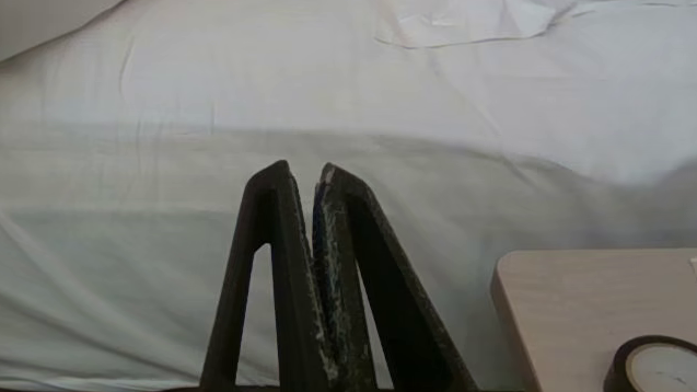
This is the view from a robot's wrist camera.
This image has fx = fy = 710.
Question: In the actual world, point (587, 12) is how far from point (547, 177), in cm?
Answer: Approx. 14 cm

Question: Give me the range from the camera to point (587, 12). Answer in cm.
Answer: Approx. 52 cm

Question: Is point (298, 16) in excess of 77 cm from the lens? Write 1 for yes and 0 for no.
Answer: 0

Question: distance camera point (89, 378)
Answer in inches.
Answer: Approx. 21 in

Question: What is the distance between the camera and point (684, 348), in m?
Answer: Approx. 0.37 m

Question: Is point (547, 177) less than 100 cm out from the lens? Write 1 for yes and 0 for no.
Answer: 1

